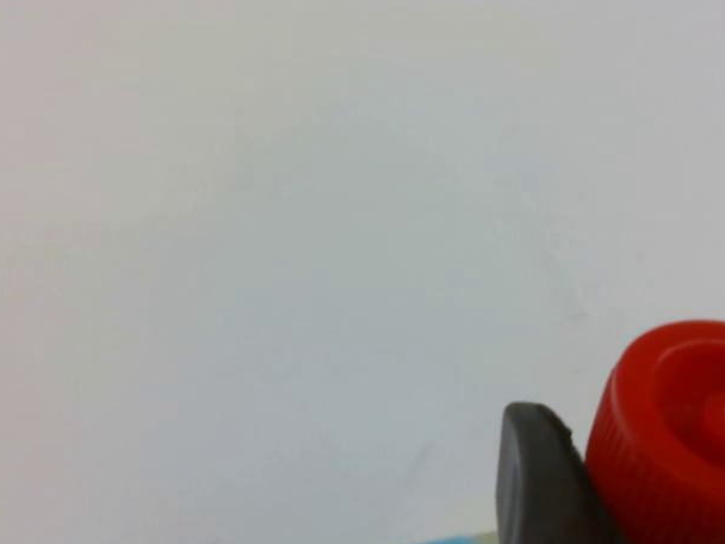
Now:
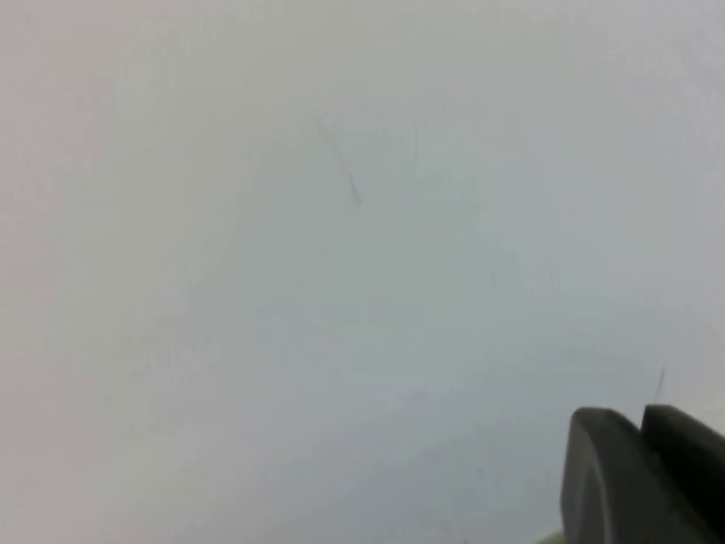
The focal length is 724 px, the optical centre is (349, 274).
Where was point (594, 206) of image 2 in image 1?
[402, 278]
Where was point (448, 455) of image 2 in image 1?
[222, 459]
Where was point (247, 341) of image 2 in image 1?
[83, 271]
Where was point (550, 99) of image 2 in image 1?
[390, 176]
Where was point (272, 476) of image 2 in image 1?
[56, 414]
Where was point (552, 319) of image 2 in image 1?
[346, 363]
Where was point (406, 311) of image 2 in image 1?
[228, 304]
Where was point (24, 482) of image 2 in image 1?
out of view
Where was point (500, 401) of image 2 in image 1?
[282, 424]
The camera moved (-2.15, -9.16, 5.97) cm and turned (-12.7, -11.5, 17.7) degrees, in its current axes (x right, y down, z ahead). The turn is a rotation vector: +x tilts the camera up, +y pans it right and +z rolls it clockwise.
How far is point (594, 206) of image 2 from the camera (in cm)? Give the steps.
In image 1: (402, 278)
Lens distortion: small
Corrected for the turn = (402, 278) rotated by (12.7, 11.5, -17.7) degrees = (527, 73)
Parallax in y = 73 - 206 = -133 px
Pixels from centre = 73 - 274 = -201 px
Depth = (focal length · move down - pixels from centre · move ahead) / parallax = (724 · (-9.16) - (-201) · 5.97) / (-133) = (-6631.84 - (-1199.97)) / (-133) = -5431.87 / (-133) = 40.8 cm
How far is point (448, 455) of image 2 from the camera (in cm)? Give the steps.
In image 1: (222, 459)
Lens distortion: small
Corrected for the turn = (222, 459) rotated by (12.7, 11.5, -17.7) degrees = (404, 302)
Parallax in y = 302 - 455 = -153 px
Pixels from centre = 302 - 274 = 28 px
Depth = (focal length · move down - pixels from centre · move ahead) / parallax = (724 · (-9.16) - 28 · 5.97) / (-153) = (-6631.84 - 167.16) / (-153) = -6799 / (-153) = 44.4 cm
